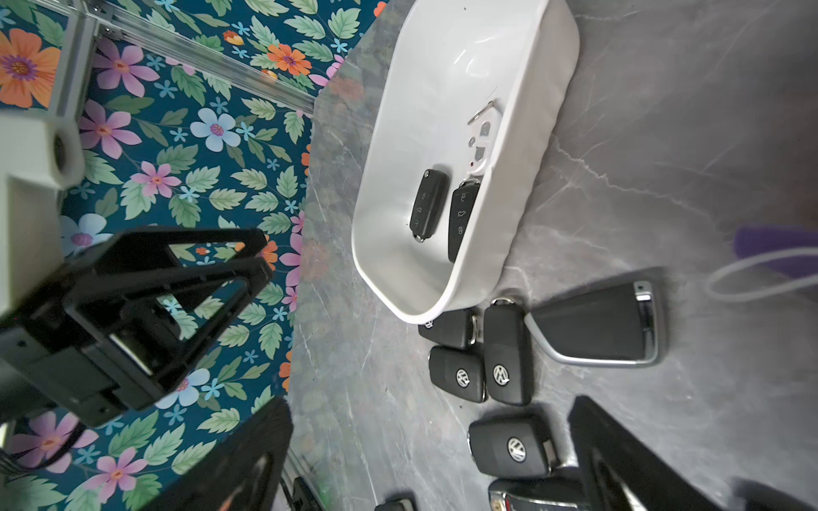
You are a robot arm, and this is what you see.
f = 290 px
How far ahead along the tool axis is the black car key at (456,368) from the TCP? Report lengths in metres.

0.104

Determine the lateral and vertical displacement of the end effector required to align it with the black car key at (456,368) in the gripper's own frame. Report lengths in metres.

0.028 right, then 0.095 down

